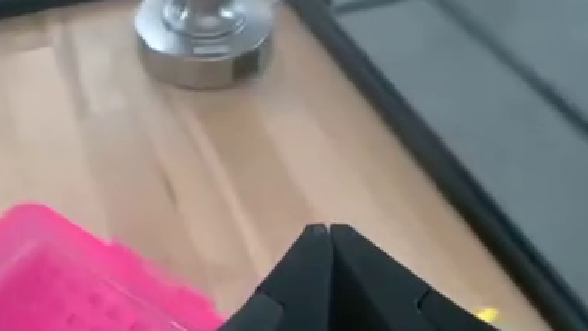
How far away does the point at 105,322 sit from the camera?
0.306 metres

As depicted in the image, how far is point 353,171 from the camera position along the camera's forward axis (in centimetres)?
40.6

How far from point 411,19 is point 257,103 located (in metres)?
2.084

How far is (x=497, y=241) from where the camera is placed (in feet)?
1.188

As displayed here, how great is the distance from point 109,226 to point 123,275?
0.054m

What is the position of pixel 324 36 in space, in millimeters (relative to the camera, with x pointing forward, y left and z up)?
(502, -30, 127)

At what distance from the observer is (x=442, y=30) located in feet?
7.606

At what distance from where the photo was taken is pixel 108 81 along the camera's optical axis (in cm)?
44.6

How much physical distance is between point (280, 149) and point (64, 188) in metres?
0.167

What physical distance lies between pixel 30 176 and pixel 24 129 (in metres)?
0.051

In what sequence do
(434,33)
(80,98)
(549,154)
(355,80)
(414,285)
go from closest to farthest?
(414,285)
(80,98)
(355,80)
(549,154)
(434,33)

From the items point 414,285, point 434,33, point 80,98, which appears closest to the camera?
point 414,285

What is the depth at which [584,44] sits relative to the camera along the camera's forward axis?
7.706 feet

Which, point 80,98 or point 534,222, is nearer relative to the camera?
point 534,222

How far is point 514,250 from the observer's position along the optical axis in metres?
0.353

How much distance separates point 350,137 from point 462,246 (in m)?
0.127

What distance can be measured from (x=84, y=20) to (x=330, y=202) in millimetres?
314

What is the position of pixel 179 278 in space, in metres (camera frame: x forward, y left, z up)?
(0.332, 0.076, -0.075)

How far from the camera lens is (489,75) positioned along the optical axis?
215.0cm

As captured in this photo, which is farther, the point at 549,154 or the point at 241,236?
the point at 549,154

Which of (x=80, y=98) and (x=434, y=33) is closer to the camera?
(x=80, y=98)

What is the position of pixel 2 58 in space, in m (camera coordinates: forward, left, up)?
(0.454, 0.266, 0.098)

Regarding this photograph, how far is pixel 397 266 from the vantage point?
3.33 inches
